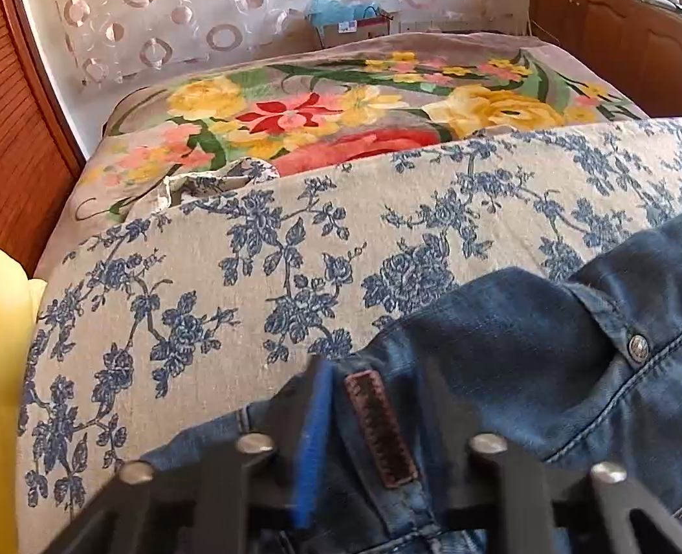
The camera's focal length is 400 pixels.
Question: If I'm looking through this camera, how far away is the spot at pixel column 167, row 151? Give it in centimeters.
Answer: 75.9 centimeters

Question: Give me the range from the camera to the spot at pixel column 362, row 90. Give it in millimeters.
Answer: 887 millimeters

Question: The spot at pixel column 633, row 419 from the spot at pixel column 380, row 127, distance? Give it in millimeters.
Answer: 758 millimeters

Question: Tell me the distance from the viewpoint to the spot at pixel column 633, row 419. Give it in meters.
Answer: 0.099 meters

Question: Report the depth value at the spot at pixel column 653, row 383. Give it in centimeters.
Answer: 10.2 centimeters

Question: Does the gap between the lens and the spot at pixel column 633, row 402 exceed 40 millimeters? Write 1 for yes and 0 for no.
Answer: 1

